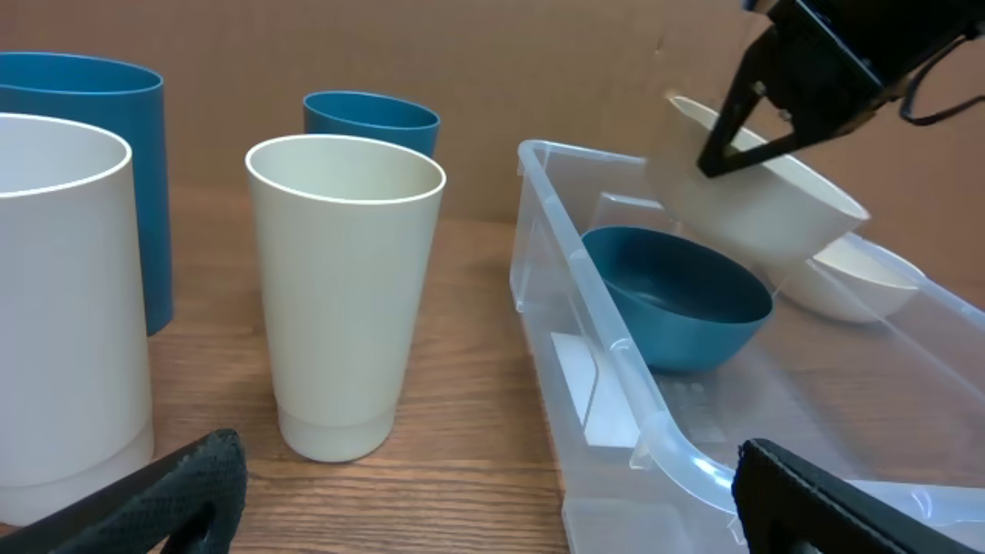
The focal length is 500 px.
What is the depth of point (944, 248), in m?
0.739
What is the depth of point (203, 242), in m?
0.462
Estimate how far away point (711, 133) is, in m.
0.312
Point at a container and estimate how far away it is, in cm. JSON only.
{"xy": [864, 393], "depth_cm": 37.2}
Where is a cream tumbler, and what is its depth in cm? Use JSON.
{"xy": [343, 177], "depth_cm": 26.7}
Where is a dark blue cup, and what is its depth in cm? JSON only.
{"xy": [693, 300], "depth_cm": 45.1}
